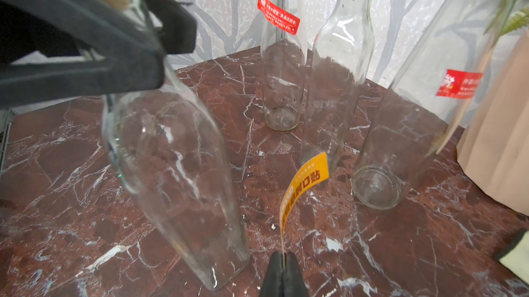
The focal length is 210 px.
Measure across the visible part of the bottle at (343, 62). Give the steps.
True size ≈ 5.9 cm
Opposite edges: (312, 55), (367, 69)
Apparent size = sqrt((367 - 312)^2 + (69 - 55)^2) = 57 px
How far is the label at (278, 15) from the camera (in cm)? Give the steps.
True size ≈ 6.7 cm
Opposite edges: (258, 1), (297, 29)
Apparent size = sqrt((297 - 258)^2 + (29 - 1)^2) = 48 px
Depth = focal length * true size / apparent size = 210 * 6.7 / 48 = 29.3 cm
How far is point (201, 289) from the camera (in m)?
0.221
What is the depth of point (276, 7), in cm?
26.5
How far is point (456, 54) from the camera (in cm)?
15.8
